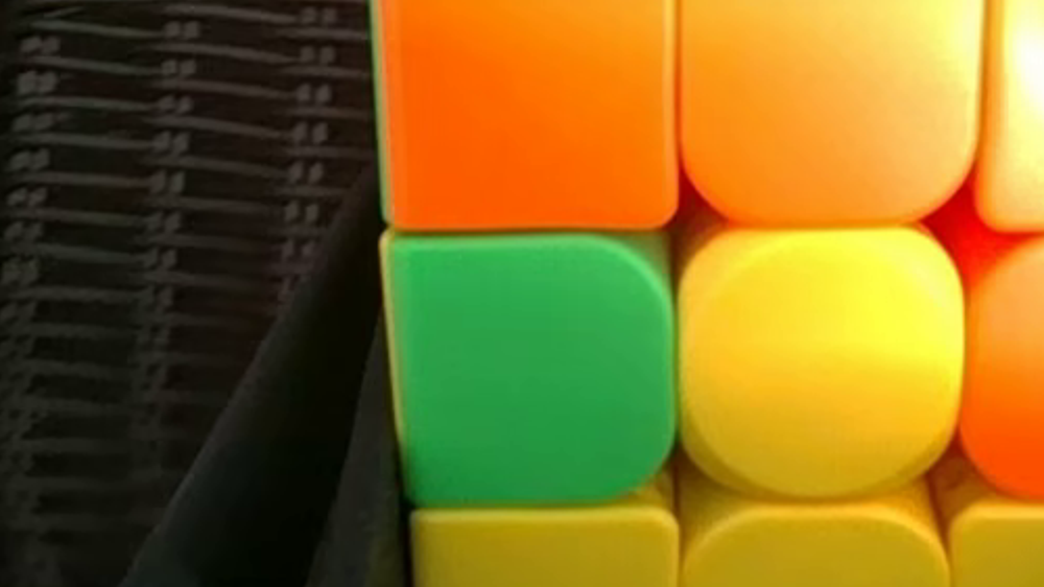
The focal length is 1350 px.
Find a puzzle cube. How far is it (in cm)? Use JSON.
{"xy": [815, 308], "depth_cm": 9.3}
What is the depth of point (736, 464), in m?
0.096
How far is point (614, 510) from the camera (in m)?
0.097
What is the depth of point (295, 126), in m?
0.200
